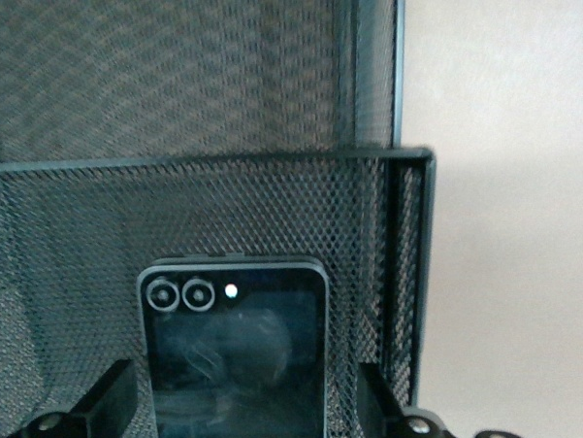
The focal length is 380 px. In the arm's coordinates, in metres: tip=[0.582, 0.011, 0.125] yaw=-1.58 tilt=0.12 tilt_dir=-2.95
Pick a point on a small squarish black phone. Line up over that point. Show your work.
Small squarish black phone: pixel (234, 354)
Spot straight below the gripper: (250, 371)
Error right in the picture ~ -0.005 m
Error up in the picture ~ 0.017 m
Picture right, in the arm's axes = (cos(yaw), sin(yaw)) = (cos(-1.58), sin(-1.58)) = (-0.009, -1.000)
Picture up, in the arm's axes = (-sin(yaw), cos(yaw)) = (1.000, -0.009)
Move = error right * picture right + error up * picture up = -0.005 * (-0.009, -1.000) + 0.017 * (1.000, -0.009) = (0.017, 0.005) m
Target = tip + move = (0.582, 0.011) + (0.017, 0.005) = (0.599, 0.016) m
Length of the move = sqrt(0.017**2 + 0.005**2) = 0.018 m
Lined up before moving (within 0.02 m)? 0.018 < 0.02, so yes
